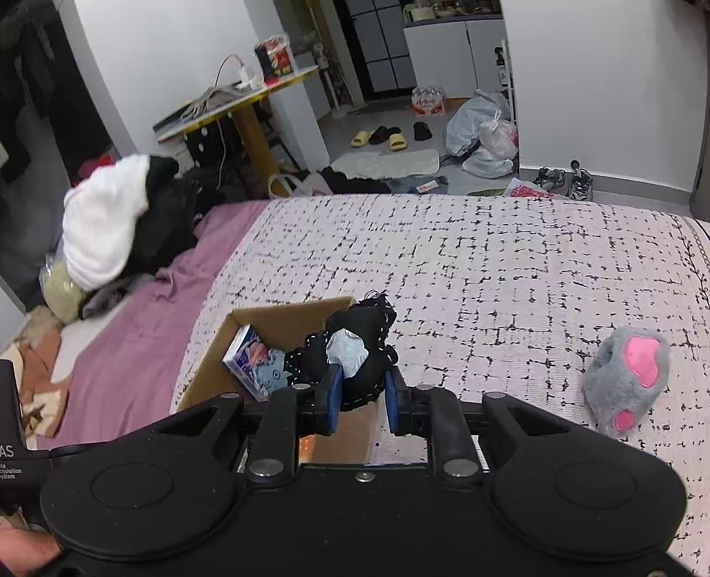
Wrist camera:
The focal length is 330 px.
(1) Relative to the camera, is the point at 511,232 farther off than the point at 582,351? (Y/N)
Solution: Y
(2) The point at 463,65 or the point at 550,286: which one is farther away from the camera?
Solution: It's the point at 463,65.
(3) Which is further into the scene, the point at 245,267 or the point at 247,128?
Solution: That's the point at 247,128.
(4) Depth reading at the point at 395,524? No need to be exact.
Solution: 43 mm from the camera.
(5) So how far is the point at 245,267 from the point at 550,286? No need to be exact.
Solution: My estimate is 472 mm.
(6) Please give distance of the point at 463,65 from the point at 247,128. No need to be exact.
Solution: Around 1860 mm, point to point.
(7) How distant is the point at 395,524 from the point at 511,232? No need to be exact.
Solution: 460 mm
